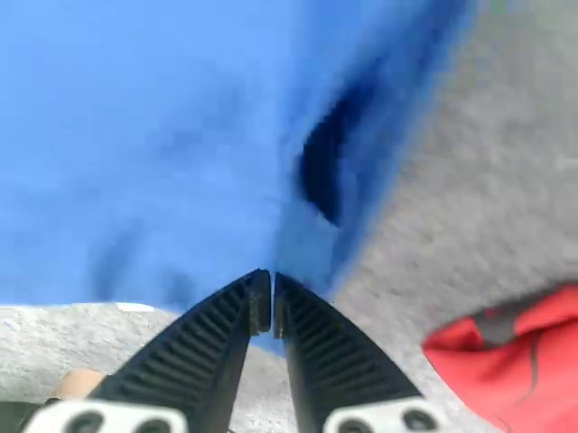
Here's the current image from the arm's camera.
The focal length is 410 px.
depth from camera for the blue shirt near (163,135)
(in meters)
0.137 m.

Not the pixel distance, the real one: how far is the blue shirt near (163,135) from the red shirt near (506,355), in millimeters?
148 mm.

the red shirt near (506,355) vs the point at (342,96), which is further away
The red shirt near (506,355).

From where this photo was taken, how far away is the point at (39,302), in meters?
0.210 m.

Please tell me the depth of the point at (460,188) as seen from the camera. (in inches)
5.3 in.

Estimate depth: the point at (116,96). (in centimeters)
13.1 cm.

